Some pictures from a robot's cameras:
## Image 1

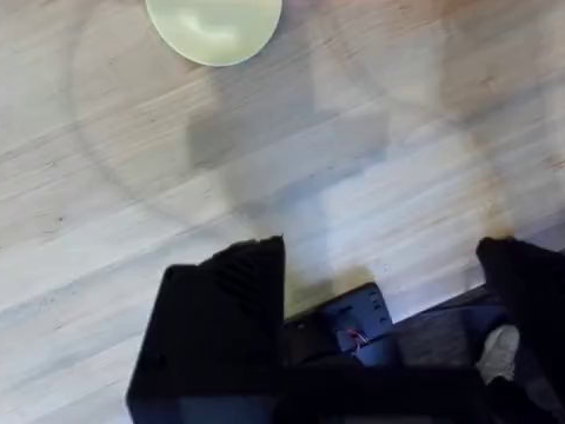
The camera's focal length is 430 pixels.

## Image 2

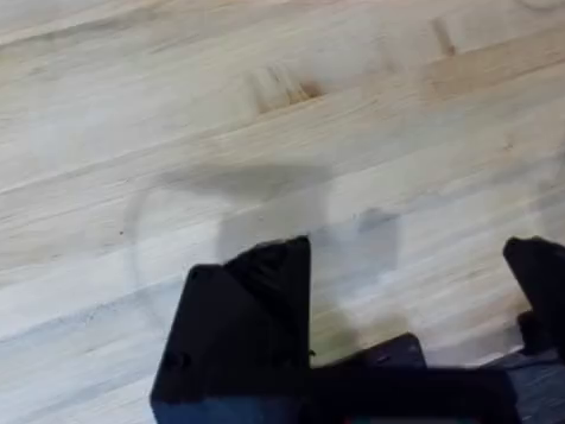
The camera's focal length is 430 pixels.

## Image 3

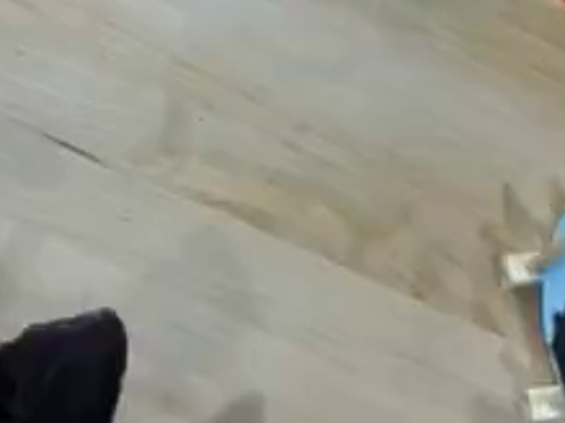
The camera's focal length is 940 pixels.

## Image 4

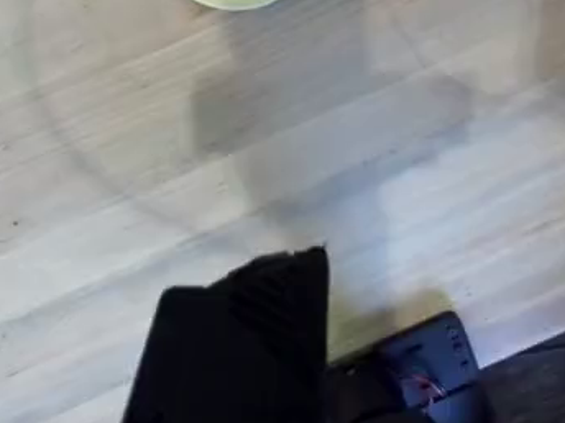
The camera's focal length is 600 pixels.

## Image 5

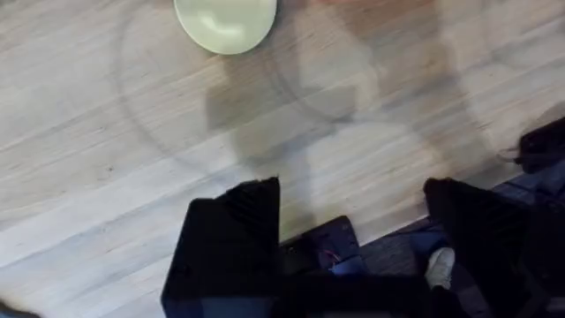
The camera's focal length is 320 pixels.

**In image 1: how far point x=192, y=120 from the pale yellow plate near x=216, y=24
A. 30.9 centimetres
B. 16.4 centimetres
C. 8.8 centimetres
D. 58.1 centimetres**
C. 8.8 centimetres

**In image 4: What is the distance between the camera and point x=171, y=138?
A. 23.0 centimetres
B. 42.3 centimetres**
B. 42.3 centimetres

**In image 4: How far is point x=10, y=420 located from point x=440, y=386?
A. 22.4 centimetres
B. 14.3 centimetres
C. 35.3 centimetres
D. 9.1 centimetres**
C. 35.3 centimetres

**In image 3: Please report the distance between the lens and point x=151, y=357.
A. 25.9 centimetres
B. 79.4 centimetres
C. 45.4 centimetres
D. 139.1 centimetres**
C. 45.4 centimetres

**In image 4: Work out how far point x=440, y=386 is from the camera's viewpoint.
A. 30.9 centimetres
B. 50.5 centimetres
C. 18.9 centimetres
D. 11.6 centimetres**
B. 50.5 centimetres

